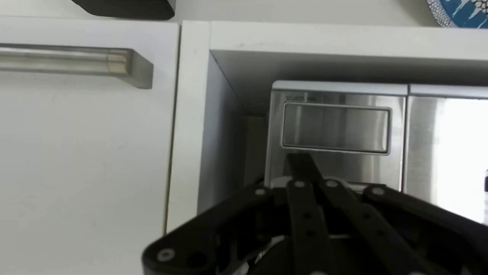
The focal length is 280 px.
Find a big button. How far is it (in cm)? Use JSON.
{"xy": [335, 127], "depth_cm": 18.3}
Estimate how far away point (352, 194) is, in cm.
11.9
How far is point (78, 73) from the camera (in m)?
0.155
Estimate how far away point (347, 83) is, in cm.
18.3
